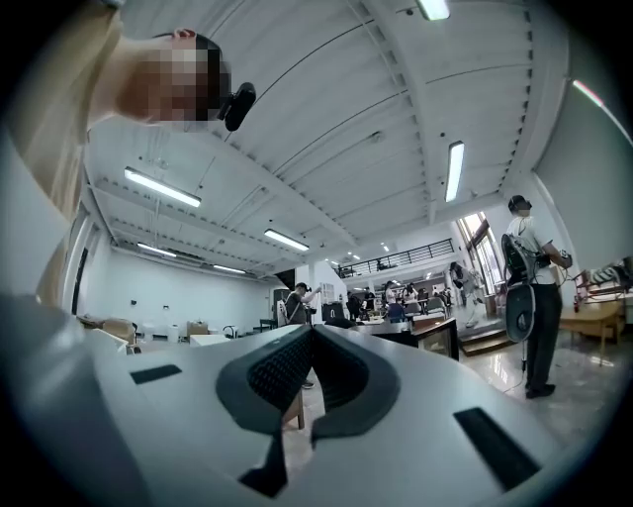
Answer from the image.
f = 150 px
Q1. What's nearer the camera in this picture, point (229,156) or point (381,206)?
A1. point (229,156)

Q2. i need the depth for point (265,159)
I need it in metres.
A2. 1.65 meters

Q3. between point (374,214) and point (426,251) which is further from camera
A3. point (426,251)

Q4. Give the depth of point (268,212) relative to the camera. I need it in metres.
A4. 2.66 meters

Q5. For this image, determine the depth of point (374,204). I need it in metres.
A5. 2.60 meters

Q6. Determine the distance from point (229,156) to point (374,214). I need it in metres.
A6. 2.65 meters

